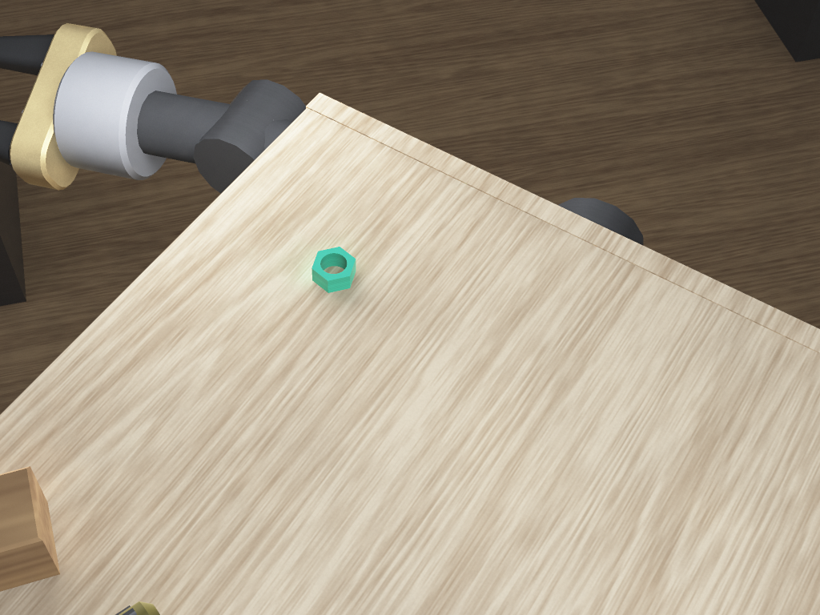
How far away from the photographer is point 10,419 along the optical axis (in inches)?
13.71

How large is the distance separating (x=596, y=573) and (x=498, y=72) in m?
2.448

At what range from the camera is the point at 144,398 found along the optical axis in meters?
0.354

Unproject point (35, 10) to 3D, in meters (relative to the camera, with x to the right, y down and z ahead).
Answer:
(-0.893, -0.707, 2.772)

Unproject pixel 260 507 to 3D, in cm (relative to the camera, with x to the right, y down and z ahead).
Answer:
(-4.3, 5.7, 33.3)

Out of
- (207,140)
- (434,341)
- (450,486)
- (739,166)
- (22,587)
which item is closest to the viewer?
(22,587)

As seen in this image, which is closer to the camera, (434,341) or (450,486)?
(450,486)

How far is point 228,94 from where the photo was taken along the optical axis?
2.621 metres

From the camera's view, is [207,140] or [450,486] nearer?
[450,486]

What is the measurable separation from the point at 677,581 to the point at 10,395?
1.983 m

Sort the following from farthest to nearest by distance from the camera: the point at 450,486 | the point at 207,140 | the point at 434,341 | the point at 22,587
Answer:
the point at 207,140 > the point at 434,341 > the point at 450,486 > the point at 22,587

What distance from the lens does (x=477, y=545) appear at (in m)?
0.328

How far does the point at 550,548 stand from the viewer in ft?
1.076

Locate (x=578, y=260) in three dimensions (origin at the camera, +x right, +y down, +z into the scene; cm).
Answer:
(5.7, -1.6, 39.1)

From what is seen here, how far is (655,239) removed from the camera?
94.47 inches

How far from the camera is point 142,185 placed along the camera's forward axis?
96.43 inches

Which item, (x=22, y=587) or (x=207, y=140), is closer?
(x=22, y=587)

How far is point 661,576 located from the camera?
0.324m

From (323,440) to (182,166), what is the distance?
87.15 inches

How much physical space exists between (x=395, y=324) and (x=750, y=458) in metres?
0.116

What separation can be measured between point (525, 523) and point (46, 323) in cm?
203.5

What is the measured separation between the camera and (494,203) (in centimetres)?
40.5

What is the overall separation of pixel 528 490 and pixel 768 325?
101 mm
